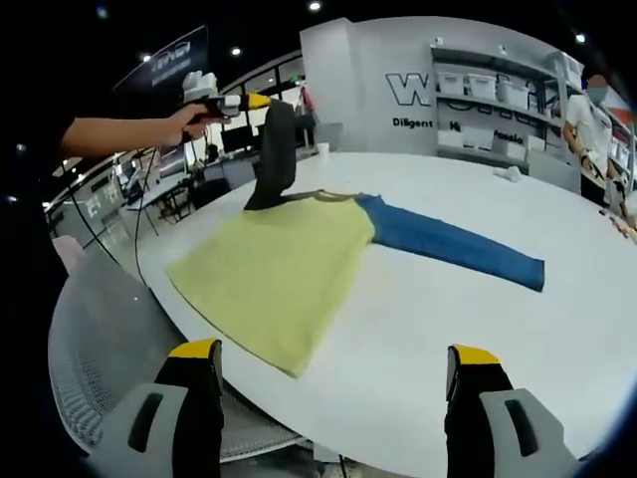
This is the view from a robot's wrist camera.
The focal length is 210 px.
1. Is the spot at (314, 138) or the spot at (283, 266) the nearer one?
spot at (283, 266)
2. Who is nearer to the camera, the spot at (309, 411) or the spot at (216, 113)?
spot at (309, 411)
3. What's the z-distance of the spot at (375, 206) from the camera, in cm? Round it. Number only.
45
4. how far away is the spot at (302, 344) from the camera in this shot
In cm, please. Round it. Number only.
20
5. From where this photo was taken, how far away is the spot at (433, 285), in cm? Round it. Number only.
25
